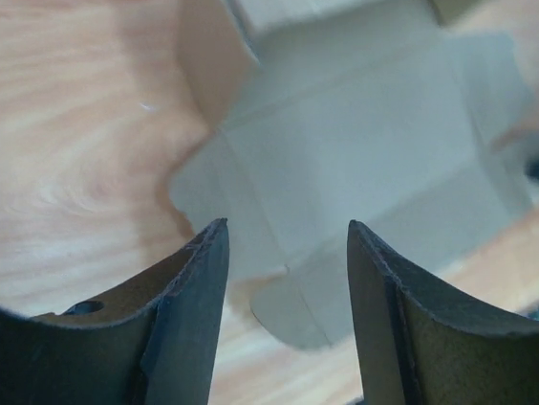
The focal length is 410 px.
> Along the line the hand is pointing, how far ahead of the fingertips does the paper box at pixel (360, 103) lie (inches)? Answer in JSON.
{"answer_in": 4.9}
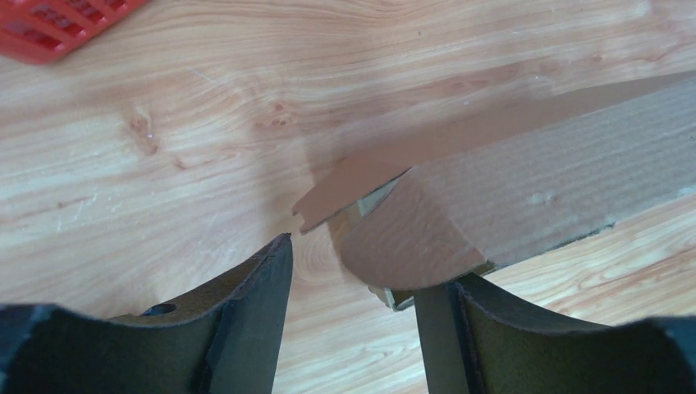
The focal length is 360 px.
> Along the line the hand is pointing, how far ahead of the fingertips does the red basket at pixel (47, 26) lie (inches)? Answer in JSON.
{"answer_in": 4.2}
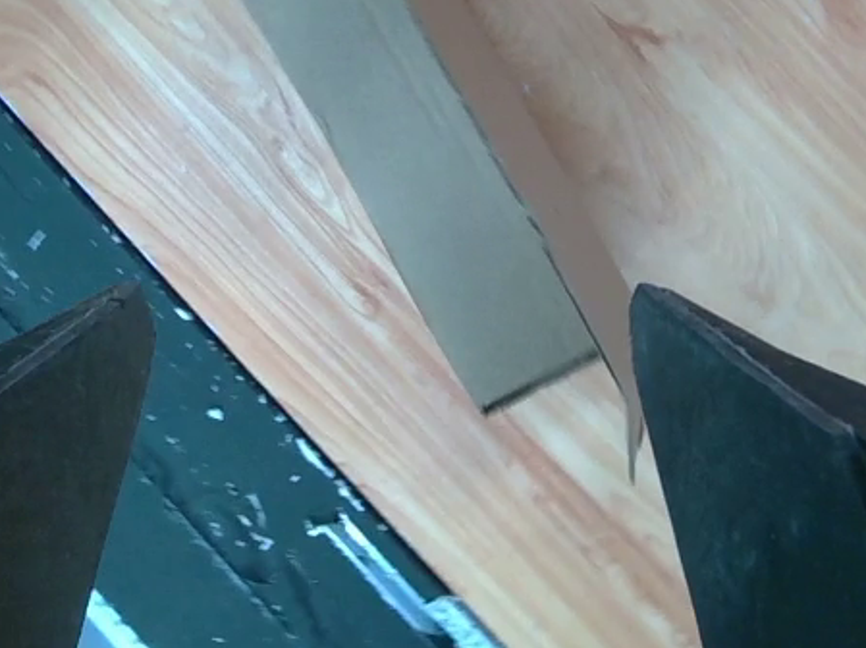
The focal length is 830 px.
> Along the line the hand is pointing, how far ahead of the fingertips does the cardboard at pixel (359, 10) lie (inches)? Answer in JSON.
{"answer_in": 3.7}
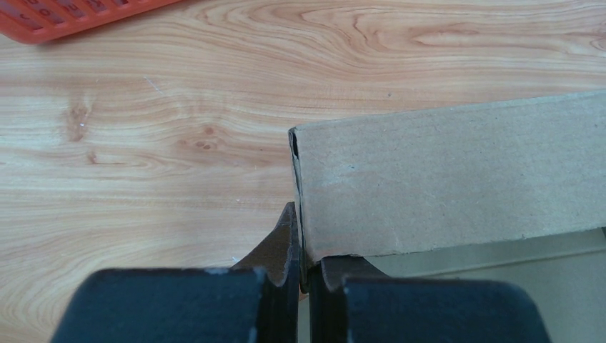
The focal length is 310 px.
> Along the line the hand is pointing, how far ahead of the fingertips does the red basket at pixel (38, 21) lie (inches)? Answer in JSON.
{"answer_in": 4.6}
